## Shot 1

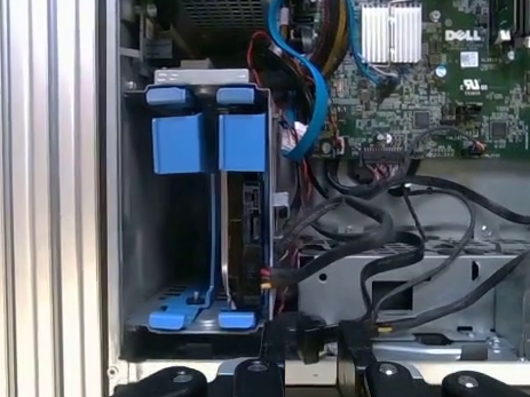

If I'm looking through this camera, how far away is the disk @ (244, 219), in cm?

21.5 cm.

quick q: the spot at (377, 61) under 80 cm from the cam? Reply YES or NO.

YES.

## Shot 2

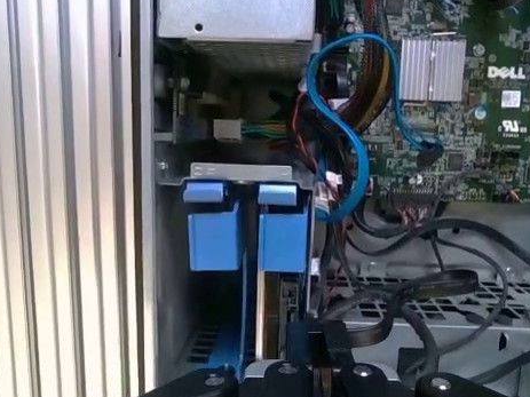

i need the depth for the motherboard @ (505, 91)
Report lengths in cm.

31.0 cm.

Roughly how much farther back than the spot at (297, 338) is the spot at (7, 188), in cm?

21.6 cm.

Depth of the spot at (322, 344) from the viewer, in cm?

14.7 cm.

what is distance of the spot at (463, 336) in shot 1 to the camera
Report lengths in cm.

24.9 cm.

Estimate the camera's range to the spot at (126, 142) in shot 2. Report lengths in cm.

35.8 cm.

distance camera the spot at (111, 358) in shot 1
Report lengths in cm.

20.3 cm.

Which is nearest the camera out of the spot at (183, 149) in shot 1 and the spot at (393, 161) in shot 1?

The spot at (183, 149) in shot 1.

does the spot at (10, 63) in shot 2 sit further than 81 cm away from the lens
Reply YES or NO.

NO.

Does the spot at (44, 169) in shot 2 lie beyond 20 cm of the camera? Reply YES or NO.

YES.

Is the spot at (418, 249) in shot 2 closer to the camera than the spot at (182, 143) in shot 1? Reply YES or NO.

NO.

